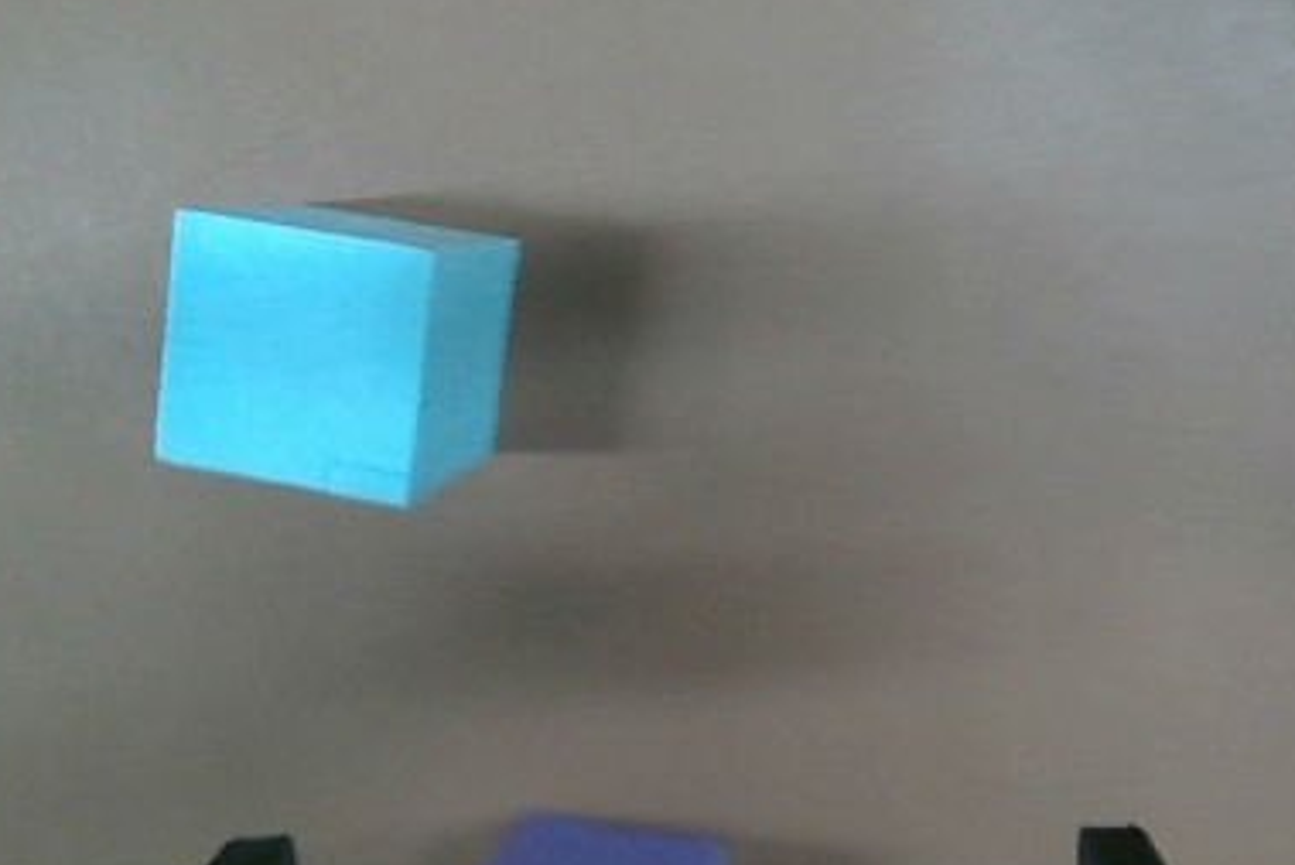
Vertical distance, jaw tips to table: 7.4 inches
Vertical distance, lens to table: 13.3 inches
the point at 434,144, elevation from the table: 0.0 inches
